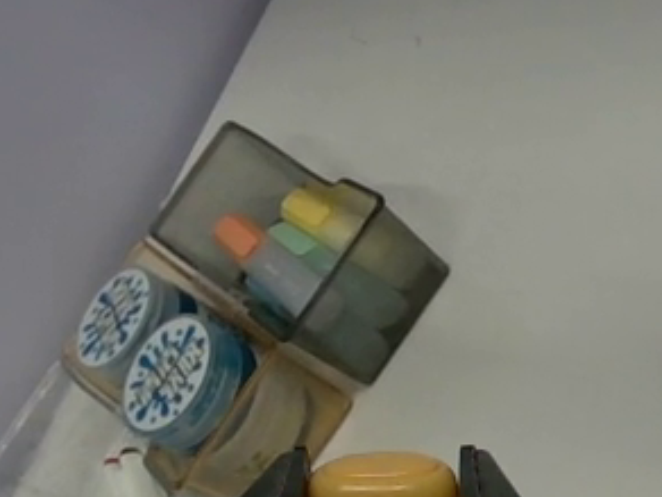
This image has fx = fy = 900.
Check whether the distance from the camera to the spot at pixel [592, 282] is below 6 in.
no

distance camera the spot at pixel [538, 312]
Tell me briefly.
15.6 in from the camera.

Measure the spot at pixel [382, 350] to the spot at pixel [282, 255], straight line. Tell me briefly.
~3.3 in

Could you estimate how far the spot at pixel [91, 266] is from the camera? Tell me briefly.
Roughly 25.9 in.

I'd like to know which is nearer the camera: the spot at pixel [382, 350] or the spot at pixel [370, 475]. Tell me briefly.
The spot at pixel [370, 475].

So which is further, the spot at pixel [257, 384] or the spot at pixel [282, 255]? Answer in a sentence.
The more distant is the spot at pixel [282, 255].

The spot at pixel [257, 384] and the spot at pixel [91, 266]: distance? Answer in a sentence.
I get 11.2 in.

